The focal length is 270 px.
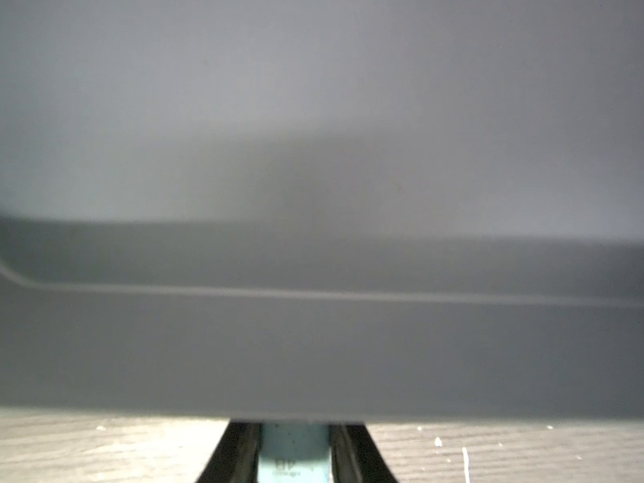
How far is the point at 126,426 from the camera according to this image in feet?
0.31

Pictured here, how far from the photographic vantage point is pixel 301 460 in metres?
0.08

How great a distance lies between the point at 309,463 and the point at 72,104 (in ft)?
0.39

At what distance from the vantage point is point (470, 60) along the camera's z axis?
0.08 meters

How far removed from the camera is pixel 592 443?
0.356 ft

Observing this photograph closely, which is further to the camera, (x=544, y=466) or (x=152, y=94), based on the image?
(x=544, y=466)

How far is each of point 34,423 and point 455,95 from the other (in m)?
0.18

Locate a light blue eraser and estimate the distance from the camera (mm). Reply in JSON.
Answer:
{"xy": [294, 453], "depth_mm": 77}

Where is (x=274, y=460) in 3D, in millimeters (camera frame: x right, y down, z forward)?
(-14, 59, 77)

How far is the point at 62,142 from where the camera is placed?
7.5 cm

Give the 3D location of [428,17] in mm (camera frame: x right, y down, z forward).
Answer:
(29, -58, 78)

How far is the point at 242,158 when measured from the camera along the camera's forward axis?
8.1 cm

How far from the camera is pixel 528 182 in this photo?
0.09m

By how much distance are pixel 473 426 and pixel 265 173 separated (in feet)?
0.37

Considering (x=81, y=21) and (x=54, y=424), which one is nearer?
(x=81, y=21)

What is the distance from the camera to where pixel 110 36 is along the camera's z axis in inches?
2.84

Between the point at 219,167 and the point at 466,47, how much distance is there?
3.08 inches
